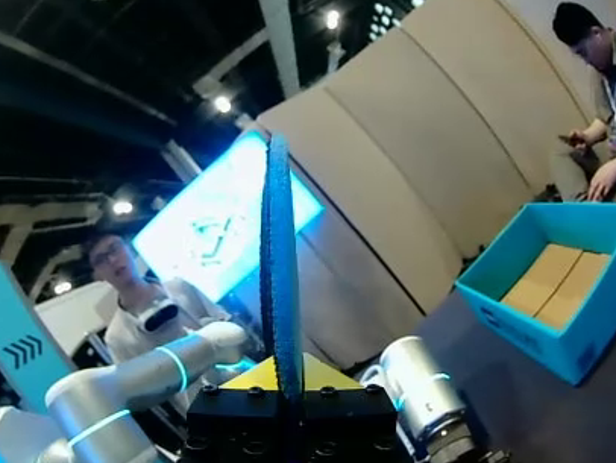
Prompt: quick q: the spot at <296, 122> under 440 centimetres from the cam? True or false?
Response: True

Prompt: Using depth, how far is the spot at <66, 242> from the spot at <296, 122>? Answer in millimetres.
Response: 4840 millimetres

